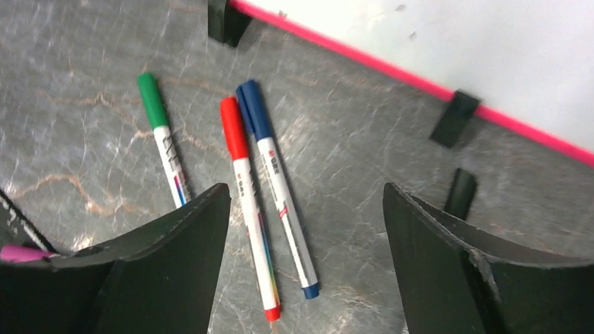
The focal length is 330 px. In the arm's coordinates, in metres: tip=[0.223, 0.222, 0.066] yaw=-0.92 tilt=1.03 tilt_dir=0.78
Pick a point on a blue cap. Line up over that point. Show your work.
Blue cap: at (248, 93)
Where the gripper would land: (327, 190)
Offset right in the picture ≈ -0.049 m
Offset up in the picture ≈ 0.061 m
Picture right, in the arm's axes = (cos(yaw), sin(yaw)) = (cos(-0.92), sin(-0.92)) = (0.606, -0.796)
Picture up, in the arm's axes = (-sin(yaw), cos(yaw)) = (0.796, 0.606)
Move = offset right × picture right + offset up × picture up = -0.049 × (0.606, -0.796) + 0.061 × (0.796, 0.606) = (0.019, 0.076) m
New position = tip + move = (0.223, 0.222) + (0.019, 0.076) = (0.242, 0.298) m
Distance to move = √(0.019² + 0.076²) = 0.078 m
Lined up before moving (within 0.02 m)? 0.078 ≥ 0.02, so no
